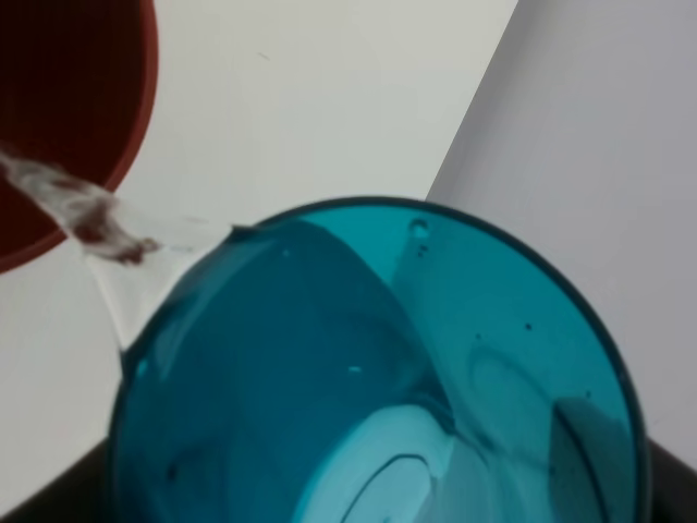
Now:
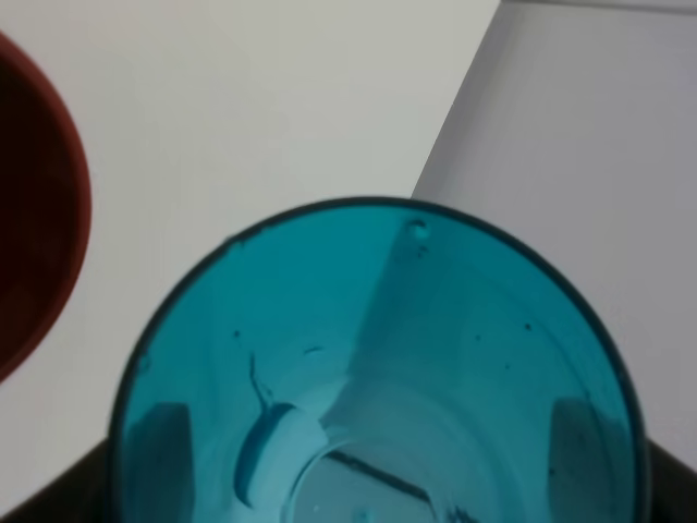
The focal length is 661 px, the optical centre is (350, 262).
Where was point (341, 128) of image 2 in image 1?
[402, 21]
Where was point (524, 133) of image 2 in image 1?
[596, 34]
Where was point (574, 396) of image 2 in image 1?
on the gripper
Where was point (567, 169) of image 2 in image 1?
[643, 73]
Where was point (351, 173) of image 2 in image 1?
[411, 74]
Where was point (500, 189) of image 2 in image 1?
[568, 95]
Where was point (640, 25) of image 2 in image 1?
out of view
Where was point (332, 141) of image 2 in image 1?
[393, 35]
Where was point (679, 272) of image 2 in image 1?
out of view
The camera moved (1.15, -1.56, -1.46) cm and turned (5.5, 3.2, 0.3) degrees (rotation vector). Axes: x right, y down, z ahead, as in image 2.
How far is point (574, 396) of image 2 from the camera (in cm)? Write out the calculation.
In image 1: it moves with the camera, so can't triangulate
Depth ≈ 11.2 cm
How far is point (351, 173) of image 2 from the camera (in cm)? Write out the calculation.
In image 1: (411, 74)
Lens distortion: small
Corrected for the turn = (411, 74) rotated by (-5.5, -3.2, -0.3) degrees = (372, 141)
Disparity in y = 141 - 173 = -32 px
Pixels from centre = 141 - 262 = -121 px
Depth = (focal length · move down - pixels from centre · move ahead) / disparity = (661 · (-1.56) - (-121) · (-1.46)) / (-32) = (-1031.16 - 176.66) / (-32) = -1207.82 / (-32) = 37.7 cm
